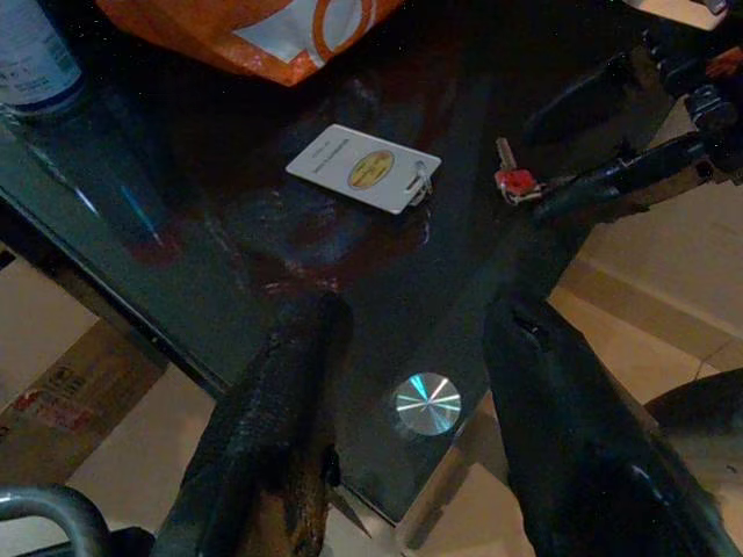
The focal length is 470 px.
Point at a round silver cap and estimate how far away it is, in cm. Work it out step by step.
Position in the image: (426, 405)
Opposite edges: (395, 412), (460, 397)
Size in pixels = √((460 - 395)² + (412 - 397)²) = 67 px
True size ≈ 3.1 cm
Depth = focal length · true size / size in pixels = 470 · 3.1 / 67 = 21.7 cm
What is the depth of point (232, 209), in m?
0.28
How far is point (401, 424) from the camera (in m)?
0.21
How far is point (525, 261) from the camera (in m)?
0.25
